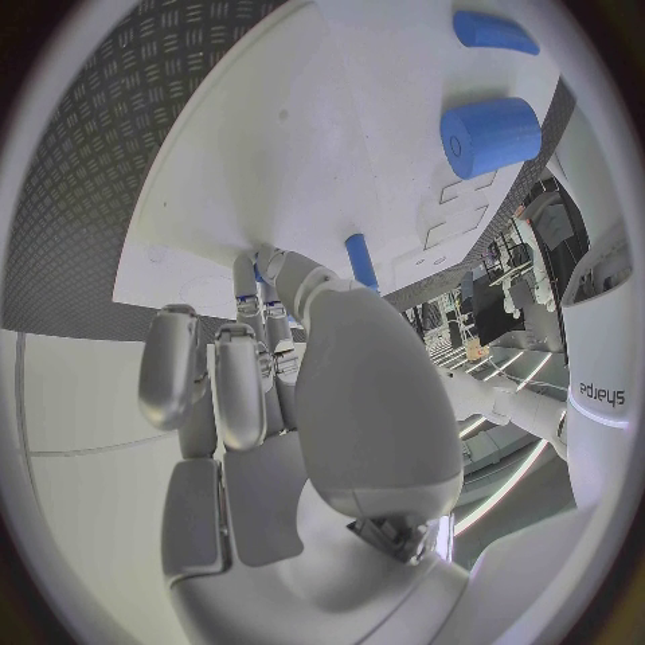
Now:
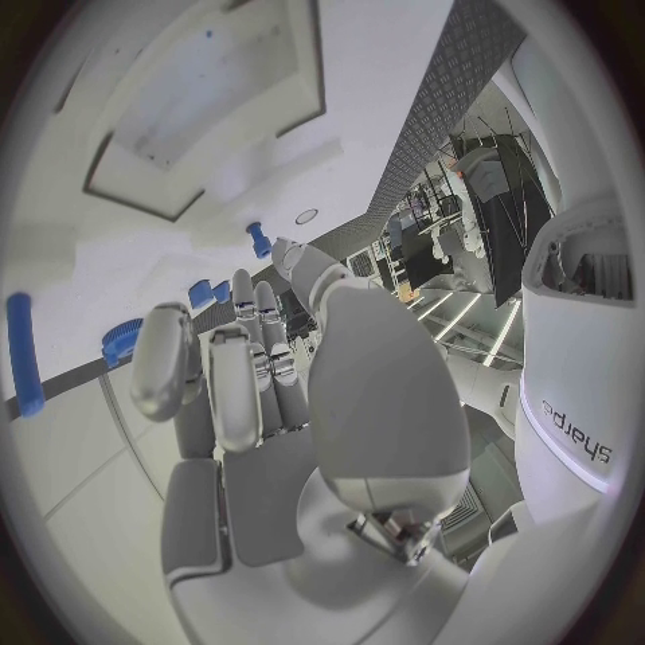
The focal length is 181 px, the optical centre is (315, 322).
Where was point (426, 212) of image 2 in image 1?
[497, 263]
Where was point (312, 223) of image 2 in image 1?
[436, 266]
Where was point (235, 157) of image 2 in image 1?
[447, 234]
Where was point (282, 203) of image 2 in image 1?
[436, 252]
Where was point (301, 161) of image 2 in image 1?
[452, 236]
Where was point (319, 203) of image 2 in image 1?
[446, 255]
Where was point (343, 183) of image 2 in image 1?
[459, 245]
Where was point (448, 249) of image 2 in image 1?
[519, 302]
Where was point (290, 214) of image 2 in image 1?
[434, 258]
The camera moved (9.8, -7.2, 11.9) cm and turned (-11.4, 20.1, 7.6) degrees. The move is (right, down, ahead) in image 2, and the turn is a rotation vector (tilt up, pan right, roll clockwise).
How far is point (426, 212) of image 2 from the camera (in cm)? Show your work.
Same point in image 1: (497, 263)
Lens distortion: too large to triangulate
Depth ≈ 210.5 cm
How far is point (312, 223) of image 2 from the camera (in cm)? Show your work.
Same point in image 1: (436, 266)
Lens distortion: too large to triangulate
Depth ≈ 18.4 cm
